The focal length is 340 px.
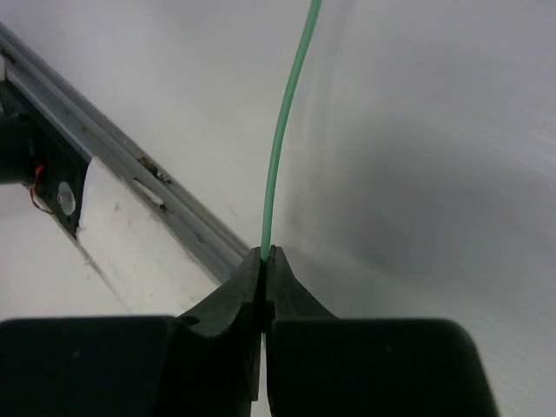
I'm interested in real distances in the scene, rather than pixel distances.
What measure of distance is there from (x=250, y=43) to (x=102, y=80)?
145 millimetres

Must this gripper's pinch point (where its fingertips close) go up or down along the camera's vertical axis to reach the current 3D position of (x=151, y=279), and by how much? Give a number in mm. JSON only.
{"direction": "down", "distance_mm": 29}

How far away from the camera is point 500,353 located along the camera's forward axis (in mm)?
113

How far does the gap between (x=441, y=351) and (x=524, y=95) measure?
100mm

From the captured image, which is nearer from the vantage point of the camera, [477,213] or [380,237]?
[477,213]

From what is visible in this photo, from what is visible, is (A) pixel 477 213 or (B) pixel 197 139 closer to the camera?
(A) pixel 477 213

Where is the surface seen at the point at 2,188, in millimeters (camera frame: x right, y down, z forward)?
(-363, -30, 444)

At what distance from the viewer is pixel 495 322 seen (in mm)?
113

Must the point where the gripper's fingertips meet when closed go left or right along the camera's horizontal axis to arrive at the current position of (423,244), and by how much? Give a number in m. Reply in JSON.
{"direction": "right", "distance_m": 0.057}

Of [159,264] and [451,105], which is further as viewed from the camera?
[159,264]

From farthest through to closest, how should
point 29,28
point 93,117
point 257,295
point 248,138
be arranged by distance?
1. point 29,28
2. point 93,117
3. point 248,138
4. point 257,295

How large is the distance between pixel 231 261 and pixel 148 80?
0.408 ft

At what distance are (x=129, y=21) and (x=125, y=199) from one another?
0.117 m

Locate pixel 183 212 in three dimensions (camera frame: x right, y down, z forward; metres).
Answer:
(-0.058, 0.001, 0.209)

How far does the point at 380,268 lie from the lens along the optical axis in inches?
5.33

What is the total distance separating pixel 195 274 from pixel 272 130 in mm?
103

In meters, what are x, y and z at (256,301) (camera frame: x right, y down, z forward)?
(-0.006, 0.024, 0.090)

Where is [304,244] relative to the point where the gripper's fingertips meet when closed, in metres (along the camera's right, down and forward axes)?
(0.016, -0.004, 0.008)

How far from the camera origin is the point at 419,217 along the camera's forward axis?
123 millimetres

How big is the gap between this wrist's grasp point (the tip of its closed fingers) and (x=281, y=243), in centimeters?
1.8

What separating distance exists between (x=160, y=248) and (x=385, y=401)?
0.218 metres

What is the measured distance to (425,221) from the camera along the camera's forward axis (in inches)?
4.80

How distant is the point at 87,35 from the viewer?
0.818 feet

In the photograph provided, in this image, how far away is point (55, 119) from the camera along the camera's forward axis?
0.976 feet

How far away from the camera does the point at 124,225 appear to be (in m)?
0.252

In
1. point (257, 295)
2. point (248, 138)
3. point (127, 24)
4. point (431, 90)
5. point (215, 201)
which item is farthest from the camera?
point (127, 24)

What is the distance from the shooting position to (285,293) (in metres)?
0.092
